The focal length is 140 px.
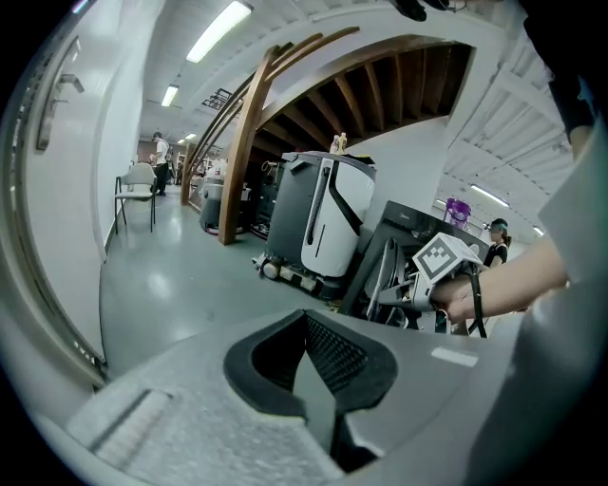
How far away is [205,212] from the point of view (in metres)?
1.578

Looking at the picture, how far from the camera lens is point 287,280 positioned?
123.3cm

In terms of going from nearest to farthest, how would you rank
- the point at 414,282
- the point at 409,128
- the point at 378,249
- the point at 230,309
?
1. the point at 414,282
2. the point at 378,249
3. the point at 230,309
4. the point at 409,128

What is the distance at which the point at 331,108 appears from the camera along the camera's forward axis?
1.189 meters

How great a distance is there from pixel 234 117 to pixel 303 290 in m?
2.057

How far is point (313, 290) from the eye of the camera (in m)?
1.092

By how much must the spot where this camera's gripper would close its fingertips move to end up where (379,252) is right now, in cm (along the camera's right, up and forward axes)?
(38.0, -0.4, 56.7)

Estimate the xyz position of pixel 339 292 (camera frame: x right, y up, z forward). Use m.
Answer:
(0.278, -0.396, 1.037)

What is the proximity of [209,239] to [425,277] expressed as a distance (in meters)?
1.829

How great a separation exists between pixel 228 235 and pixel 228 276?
0.587 metres

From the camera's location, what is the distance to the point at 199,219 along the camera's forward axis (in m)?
1.761

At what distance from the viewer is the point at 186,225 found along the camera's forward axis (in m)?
1.653

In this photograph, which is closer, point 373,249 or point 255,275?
point 373,249

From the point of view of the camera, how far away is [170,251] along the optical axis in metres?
1.078

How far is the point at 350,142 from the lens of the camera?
182.4 centimetres

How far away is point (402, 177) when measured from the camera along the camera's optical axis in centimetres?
162.0

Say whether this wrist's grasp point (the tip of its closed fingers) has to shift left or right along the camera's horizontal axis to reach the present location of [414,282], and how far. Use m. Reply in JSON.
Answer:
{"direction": "right", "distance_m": 0.174}

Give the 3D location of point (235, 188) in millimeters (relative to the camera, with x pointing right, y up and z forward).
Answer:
(-677, 525, 1315)

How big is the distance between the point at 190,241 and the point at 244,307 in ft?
3.499

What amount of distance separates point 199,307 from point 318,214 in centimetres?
95.3

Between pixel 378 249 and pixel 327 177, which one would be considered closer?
pixel 378 249

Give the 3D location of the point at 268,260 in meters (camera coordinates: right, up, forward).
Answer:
(-0.299, -0.172, 1.220)

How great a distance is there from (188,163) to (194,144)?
1.235 feet

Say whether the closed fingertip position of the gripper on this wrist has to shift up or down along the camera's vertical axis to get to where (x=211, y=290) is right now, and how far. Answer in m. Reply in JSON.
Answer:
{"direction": "down", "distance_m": 0.296}

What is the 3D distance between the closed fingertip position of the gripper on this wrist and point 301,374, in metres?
0.749

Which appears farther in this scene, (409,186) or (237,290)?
(409,186)

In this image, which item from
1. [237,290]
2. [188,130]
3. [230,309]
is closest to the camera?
[230,309]
